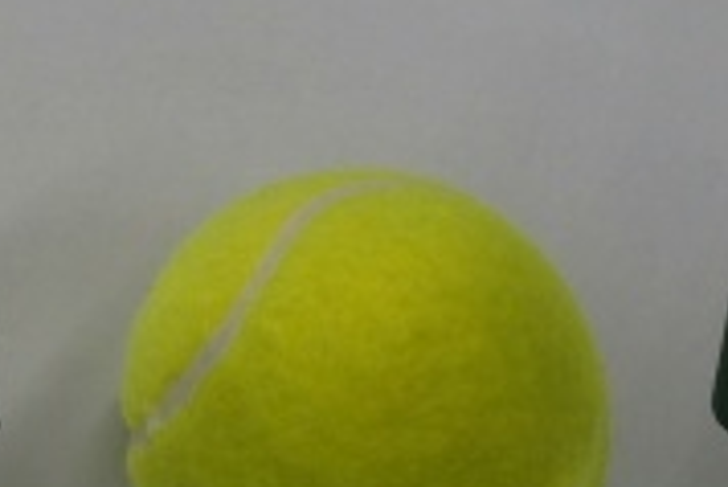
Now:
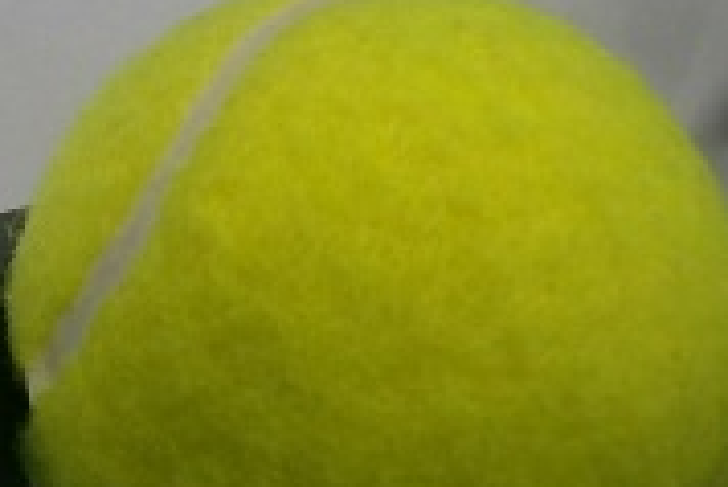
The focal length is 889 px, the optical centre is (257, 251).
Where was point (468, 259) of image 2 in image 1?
moved
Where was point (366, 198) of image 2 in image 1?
moved
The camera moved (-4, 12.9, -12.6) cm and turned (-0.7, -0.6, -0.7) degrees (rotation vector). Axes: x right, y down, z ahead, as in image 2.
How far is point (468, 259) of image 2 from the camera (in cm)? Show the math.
Same point in image 1: it moved, so can't triangulate
Depth ≈ 6.3 cm
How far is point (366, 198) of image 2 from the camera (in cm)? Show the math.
Same point in image 1: it moved, so can't triangulate
Depth ≈ 6.3 cm
